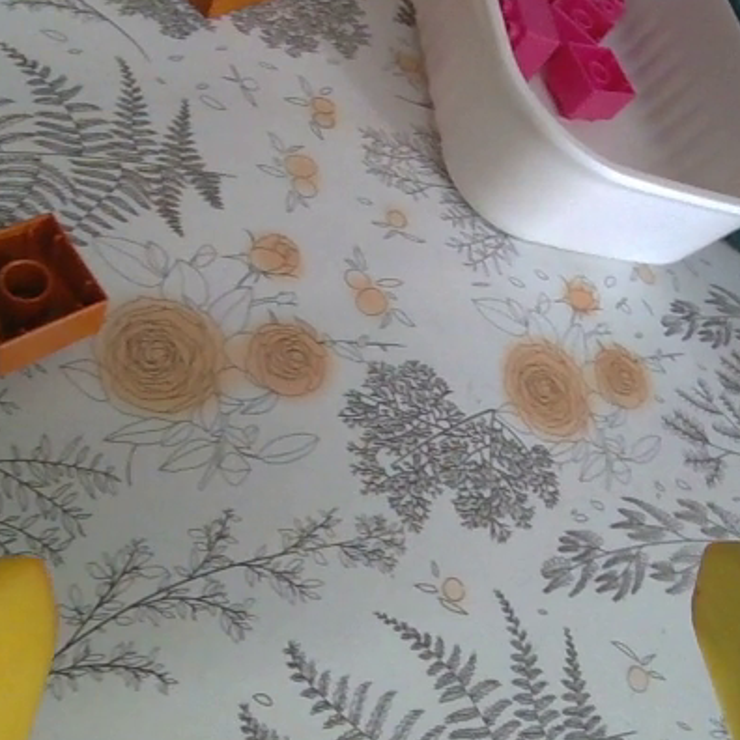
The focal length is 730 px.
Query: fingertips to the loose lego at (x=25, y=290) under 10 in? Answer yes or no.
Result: Yes.
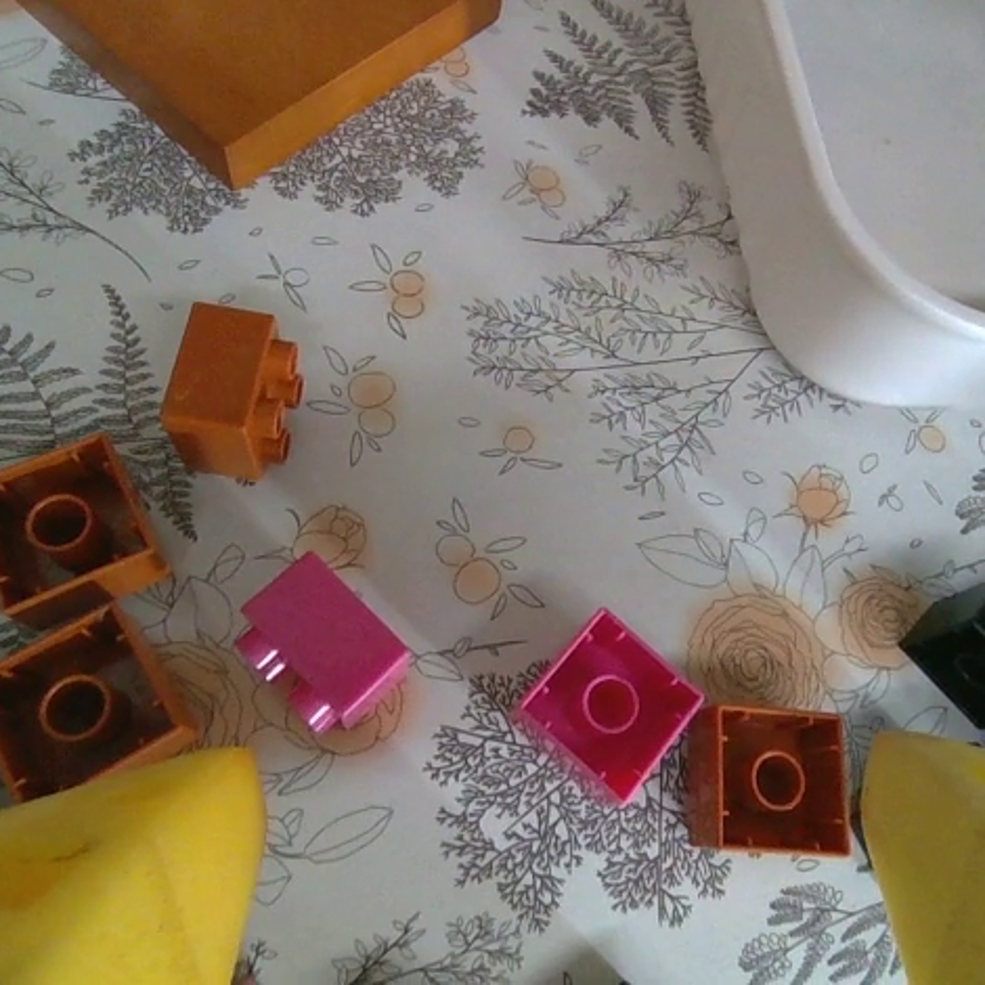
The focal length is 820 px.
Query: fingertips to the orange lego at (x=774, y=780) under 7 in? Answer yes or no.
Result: Yes.
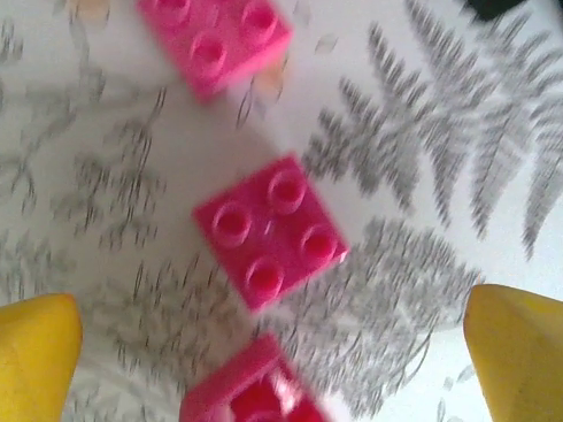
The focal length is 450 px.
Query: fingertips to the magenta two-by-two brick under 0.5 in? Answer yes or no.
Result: No.
